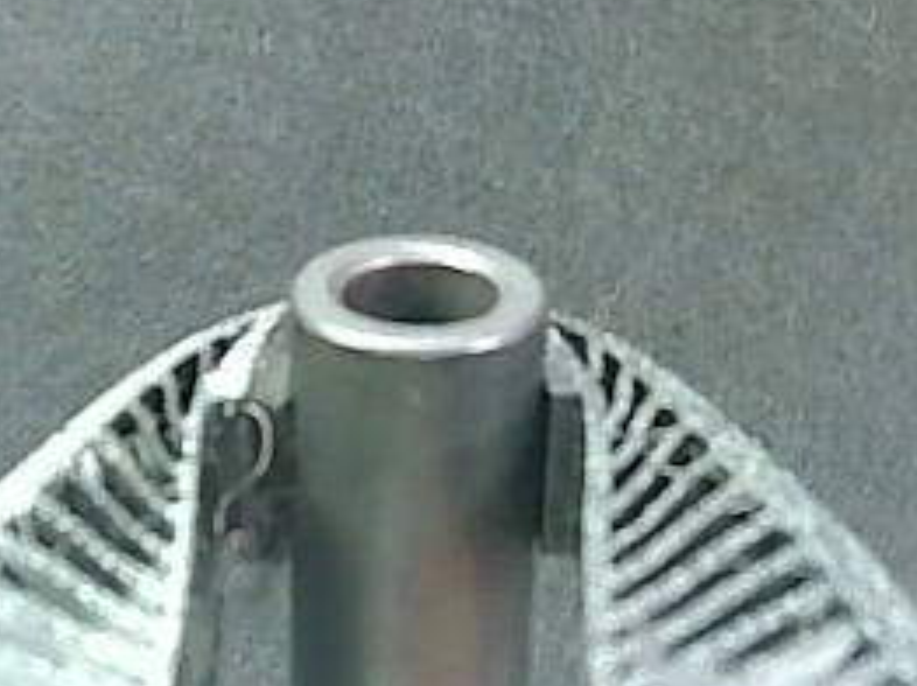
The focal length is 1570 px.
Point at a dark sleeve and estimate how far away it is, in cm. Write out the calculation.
Pixel: (411, 554)
Edge pixels: (283, 495), (542, 502)
Size in the image = sqrt((542 - 283)**2 + (502 - 495)**2) = 259 px
Physical size ~ 2.0 cm
Depth = focal length * physical size / size in the image = 1570 * 2.0 / 259 = 12.1 cm
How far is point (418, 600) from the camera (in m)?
0.12
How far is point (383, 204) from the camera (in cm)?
24.2
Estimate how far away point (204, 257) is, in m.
0.23
